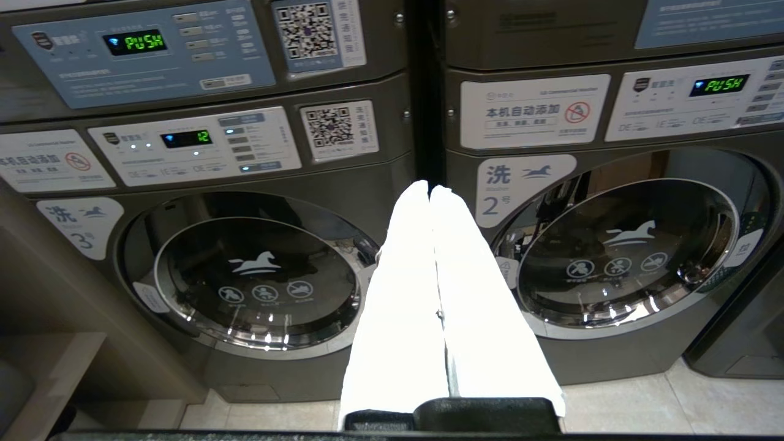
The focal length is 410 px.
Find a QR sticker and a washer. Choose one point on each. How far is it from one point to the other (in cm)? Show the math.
QR sticker: at (339, 123), depth ≈ 57.7 cm
Washer: at (616, 164), depth ≈ 63.5 cm
Difference across the image ≈ 43.3 cm
Depth difference = 63.5 - 57.7 = 5.8 cm
Straight-line distance = √(difference across the image² + depth difference²) = √(43.3² + 5.8²) = 43.7 cm
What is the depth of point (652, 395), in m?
1.16
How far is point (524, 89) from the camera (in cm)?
54.2
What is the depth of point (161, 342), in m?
1.04
